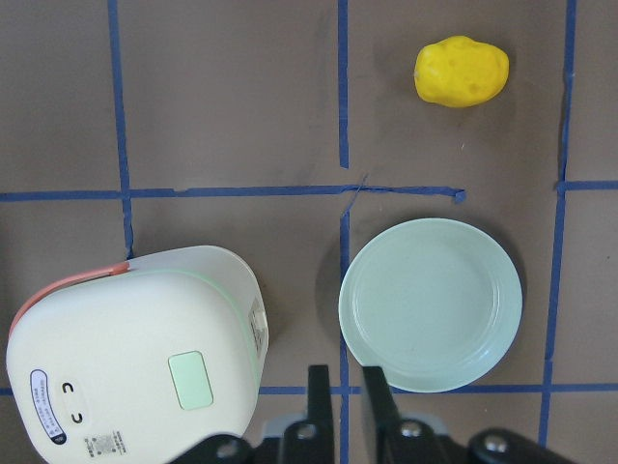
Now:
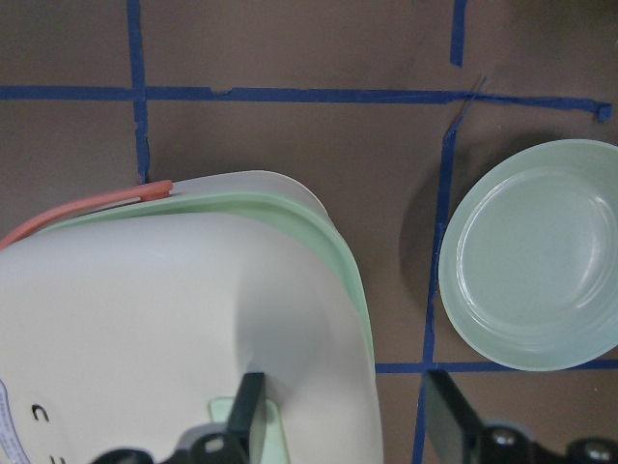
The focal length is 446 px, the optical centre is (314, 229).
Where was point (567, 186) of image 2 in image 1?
[434, 250]
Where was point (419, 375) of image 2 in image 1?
[339, 396]
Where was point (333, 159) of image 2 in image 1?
[261, 234]
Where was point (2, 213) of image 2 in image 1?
[33, 277]
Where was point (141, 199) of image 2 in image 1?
[109, 274]
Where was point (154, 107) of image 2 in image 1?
[136, 203]
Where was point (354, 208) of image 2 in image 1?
[279, 269]
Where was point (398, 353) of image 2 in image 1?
hidden
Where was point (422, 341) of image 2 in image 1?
[338, 369]
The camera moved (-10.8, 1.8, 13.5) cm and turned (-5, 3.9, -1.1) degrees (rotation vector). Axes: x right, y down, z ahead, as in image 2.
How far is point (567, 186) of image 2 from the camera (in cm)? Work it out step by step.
In image 1: (434, 250)
Lens distortion: small
Corrected for the turn = (434, 250) rotated by (5, -3.9, 1.1) degrees = (402, 213)
Shift in x = 402 - 567 = -165 px
Pixels from centre = 402 - 314 = 88 px
Depth = (focal length · move right - pixels from centre · move ahead) / shift = (446 · (-10.8) - 88 · 13.5) / (-165) = (-4816.8 - 1188) / (-165) = -6004.8 / (-165) = 36.4 cm
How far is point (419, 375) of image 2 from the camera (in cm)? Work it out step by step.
In image 1: (339, 396)
Lens distortion: small
Corrected for the turn = (339, 396) rotated by (5, -3.9, 1.1) degrees = (306, 353)
Shift in x = 306 - 419 = -113 px
Pixels from centre = 306 - 314 = -8 px
Depth = (focal length · move right - pixels from centre · move ahead) / shift = (446 · (-10.8) - (-8) · 13.5) / (-113) = (-4816.8 - (-108)) / (-113) = -4708.8 / (-113) = 41.7 cm
